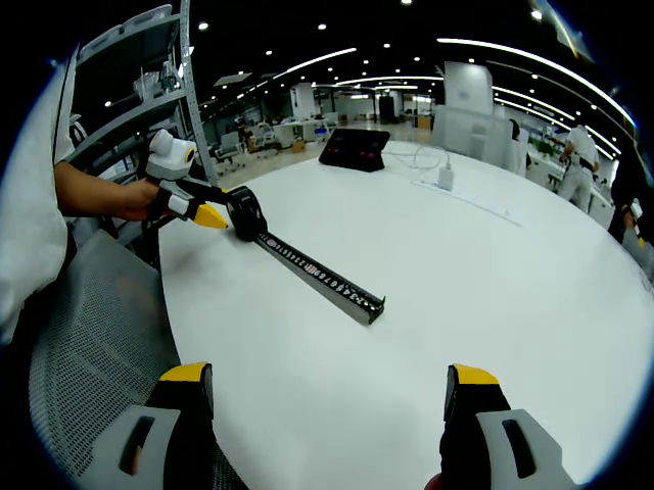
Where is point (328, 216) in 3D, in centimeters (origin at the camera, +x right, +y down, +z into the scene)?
(-0.3, -7.2, 36.7)

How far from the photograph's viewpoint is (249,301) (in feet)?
0.784

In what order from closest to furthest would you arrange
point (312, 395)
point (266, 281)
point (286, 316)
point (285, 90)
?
point (312, 395) < point (286, 316) < point (266, 281) < point (285, 90)

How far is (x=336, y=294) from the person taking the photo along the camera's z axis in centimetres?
23.1

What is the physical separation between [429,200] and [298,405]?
15.82 inches

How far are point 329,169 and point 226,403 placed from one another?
0.603 m

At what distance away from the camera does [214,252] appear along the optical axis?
327 millimetres

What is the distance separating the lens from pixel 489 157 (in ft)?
2.512

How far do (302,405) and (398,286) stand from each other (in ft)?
0.522

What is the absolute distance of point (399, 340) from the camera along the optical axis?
18.4 centimetres

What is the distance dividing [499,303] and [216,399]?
1.025 feet

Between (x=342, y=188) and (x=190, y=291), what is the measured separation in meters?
0.367

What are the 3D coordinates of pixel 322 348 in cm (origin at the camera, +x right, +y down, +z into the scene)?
(-0.7, 8.3, 18.7)

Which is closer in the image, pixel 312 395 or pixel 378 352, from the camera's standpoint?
pixel 312 395

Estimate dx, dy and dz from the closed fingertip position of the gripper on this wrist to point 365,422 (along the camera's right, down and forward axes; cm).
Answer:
(2.3, 6.4, 0.5)

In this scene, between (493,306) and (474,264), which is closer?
(493,306)

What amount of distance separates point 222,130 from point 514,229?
6401mm

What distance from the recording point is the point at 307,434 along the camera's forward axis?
0.126 meters

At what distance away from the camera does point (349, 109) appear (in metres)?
5.144

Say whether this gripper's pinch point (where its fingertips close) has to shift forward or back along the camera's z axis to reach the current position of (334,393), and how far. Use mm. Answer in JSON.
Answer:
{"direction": "forward", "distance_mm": 27}

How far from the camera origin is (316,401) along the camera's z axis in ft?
0.487

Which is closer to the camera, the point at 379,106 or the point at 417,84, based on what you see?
the point at 417,84

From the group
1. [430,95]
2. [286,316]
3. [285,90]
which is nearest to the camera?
[286,316]

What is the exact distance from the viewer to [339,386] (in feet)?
0.517

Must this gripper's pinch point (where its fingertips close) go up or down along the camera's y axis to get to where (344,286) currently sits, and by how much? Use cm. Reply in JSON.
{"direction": "up", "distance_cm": 3.1}

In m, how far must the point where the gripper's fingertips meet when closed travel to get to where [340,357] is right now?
0.059

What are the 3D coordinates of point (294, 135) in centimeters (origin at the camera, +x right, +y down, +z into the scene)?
(-81.1, -283.7, 433.2)
